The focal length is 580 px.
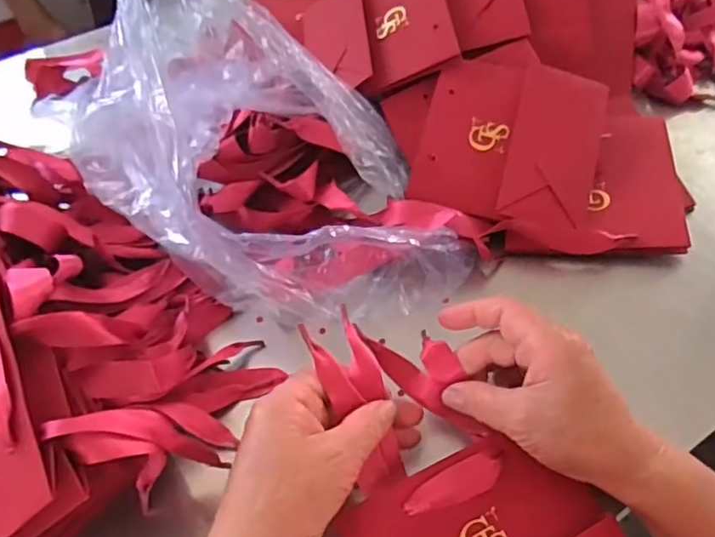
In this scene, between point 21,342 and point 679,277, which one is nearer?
point 21,342

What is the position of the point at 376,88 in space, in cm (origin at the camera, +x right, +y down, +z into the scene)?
(2.0, -15.2, 51.3)

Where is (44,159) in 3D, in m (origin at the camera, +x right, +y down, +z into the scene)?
(-0.236, -0.082, 0.500)

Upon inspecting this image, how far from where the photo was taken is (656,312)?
0.411m

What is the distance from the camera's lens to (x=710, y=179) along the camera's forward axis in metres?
0.467

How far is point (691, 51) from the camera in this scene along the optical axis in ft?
1.786

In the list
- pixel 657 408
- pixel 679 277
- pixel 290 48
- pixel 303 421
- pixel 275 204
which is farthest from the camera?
pixel 275 204

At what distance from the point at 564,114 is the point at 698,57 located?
0.207 meters

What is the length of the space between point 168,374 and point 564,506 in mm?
248

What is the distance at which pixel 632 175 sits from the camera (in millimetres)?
456

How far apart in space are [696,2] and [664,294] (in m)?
0.363

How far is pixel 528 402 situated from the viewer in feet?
0.998

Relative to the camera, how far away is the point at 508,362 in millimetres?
335

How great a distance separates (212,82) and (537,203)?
0.911ft

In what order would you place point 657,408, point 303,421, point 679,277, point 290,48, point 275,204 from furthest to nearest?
point 275,204 → point 290,48 → point 679,277 → point 657,408 → point 303,421

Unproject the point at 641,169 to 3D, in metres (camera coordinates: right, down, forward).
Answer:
(0.237, -0.082, 0.458)

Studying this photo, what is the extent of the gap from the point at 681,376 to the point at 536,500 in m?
0.150

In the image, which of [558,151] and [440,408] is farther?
[558,151]

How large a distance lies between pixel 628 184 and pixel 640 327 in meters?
0.121

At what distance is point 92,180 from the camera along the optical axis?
42.9cm

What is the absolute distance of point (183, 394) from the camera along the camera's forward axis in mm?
401

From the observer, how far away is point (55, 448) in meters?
0.297
